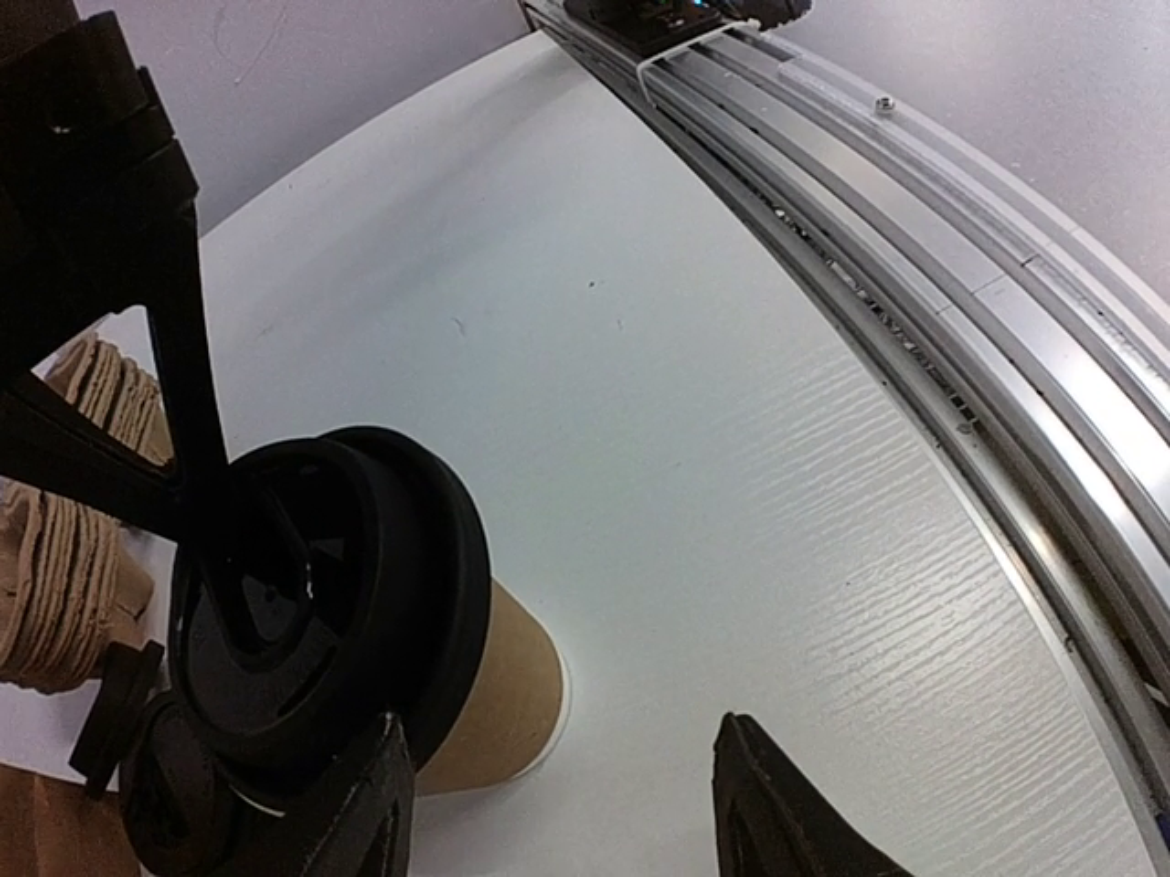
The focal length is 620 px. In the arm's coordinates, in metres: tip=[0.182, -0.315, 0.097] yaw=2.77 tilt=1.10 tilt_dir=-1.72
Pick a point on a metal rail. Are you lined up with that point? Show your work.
Metal rail: at (914, 238)
Where the gripper would land, going straight down: (694, 772)
Gap right in the picture: about 0.119 m
Gap up in the picture: about 0.180 m
Picture right, in the arm's axes = (cos(yaw), sin(yaw)) = (cos(2.77), sin(2.77)) = (-0.932, 0.363)
Picture up, in the arm's axes = (-sin(yaw), cos(yaw)) = (-0.363, -0.932)
Move = gap right * picture right + gap up * picture up = 0.119 * (-0.932, 0.363) + 0.180 * (-0.363, -0.932) = (-0.176, -0.125) m
Goal = tip + move = (0.182, -0.315) + (-0.176, -0.125) = (0.006, -0.440) m
Distance to move = sqrt((-0.176)^2 + (-0.125)^2) = 0.216 m
Lined up (within 0.02 m)? 0.216 >= 0.02, so no
